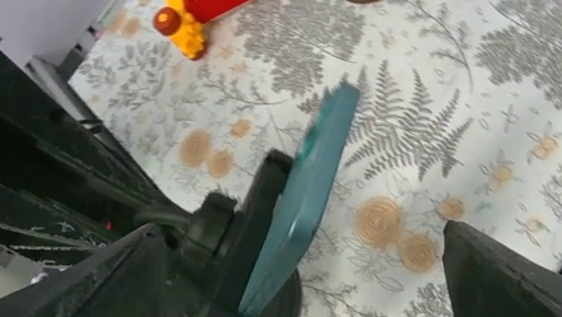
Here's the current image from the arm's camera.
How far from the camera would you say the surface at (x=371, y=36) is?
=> about 48.3 centimeters
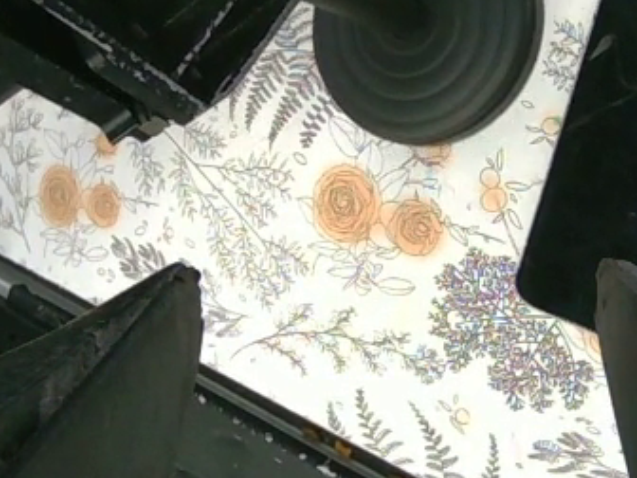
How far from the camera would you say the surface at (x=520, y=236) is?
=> about 36.0 centimeters
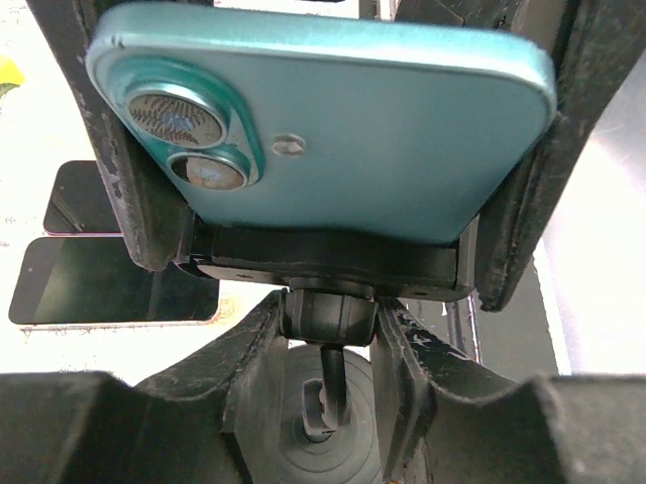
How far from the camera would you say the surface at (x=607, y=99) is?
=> about 6.6 centimeters
